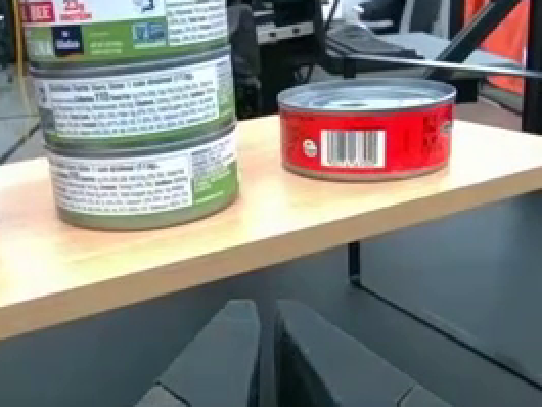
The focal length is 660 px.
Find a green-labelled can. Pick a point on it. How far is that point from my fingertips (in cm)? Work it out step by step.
Where the fingertips would meet: pixel (261, 342), depth ≈ 11.0 cm
Green-labelled can: pixel (123, 189), depth ≈ 26.6 cm
Forward = object depth - fingertip depth = 26.6 - 11.0 = 15.6 cm
Right of the fingertips ≈ -4.0 cm
Down from the fingertips ≈ -3.4 cm
Distance = sqrt(forward^2 + right^2 + down^2) = sqrt(15.6^2 + (-4.0)^2 + (-3.4)^2) = 16.5 cm
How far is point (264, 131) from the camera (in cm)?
42.0
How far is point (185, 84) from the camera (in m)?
0.26
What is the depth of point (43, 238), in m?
0.28
